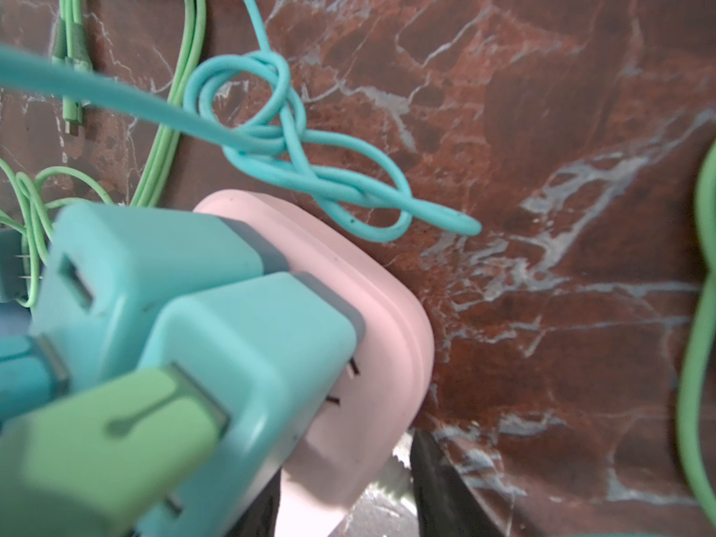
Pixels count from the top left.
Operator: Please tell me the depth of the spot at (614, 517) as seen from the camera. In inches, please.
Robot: 3.6
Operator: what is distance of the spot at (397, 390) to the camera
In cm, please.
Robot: 8.0
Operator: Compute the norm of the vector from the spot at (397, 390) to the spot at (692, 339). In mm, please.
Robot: 77
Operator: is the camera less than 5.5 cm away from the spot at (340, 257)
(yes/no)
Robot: No
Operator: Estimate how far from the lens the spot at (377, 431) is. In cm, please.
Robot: 8.2
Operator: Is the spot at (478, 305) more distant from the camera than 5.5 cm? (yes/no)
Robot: Yes
